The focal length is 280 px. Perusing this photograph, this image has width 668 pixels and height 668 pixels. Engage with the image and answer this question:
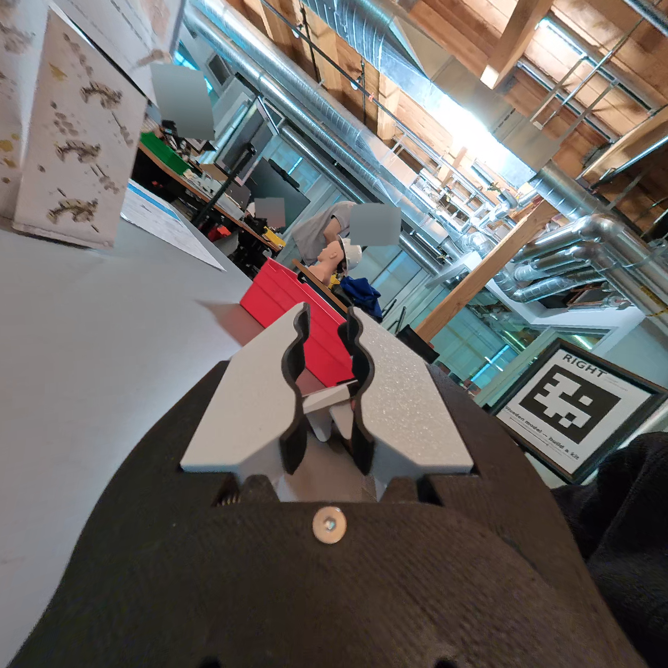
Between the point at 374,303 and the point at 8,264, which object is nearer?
the point at 8,264

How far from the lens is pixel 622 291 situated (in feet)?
7.594

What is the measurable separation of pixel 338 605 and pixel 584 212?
127.72 inches

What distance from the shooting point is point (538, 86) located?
8.479 ft

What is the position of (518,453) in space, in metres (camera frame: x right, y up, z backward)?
(0.044, -0.028, -0.067)

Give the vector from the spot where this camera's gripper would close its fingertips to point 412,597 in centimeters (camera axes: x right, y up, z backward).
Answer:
(1.2, -5.4, 11.1)

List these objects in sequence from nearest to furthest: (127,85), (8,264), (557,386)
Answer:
(8,264), (127,85), (557,386)

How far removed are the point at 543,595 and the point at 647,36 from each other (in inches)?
134.55

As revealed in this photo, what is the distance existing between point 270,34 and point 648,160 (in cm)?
568.1

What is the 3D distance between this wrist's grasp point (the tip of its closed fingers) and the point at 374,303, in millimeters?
1774

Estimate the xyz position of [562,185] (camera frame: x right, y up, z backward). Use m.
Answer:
(1.863, 1.208, -2.282)

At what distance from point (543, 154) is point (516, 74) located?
3.486 ft

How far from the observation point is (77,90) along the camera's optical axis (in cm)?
23.5

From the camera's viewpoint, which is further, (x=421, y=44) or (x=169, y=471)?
(x=421, y=44)

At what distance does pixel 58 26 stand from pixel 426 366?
14.24 inches

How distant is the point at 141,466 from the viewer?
0.208 feet

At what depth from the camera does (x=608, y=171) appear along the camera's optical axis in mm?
2310

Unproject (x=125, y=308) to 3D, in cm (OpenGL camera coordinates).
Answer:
(-19.3, 2.4, -26.0)

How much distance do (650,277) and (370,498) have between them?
2926 millimetres

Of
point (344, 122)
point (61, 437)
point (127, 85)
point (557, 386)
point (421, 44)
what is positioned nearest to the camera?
point (61, 437)

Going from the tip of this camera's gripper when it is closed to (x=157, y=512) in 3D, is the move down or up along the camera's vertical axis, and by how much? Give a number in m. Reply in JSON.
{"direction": "down", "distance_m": 0.050}

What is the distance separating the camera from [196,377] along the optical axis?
0.842ft

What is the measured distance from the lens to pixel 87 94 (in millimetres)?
243

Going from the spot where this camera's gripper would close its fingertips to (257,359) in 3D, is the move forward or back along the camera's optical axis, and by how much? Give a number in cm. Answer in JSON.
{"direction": "back", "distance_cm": 5.7}

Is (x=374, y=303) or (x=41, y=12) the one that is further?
(x=374, y=303)

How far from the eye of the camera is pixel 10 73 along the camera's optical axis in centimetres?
19.4

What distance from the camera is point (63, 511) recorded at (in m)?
0.118
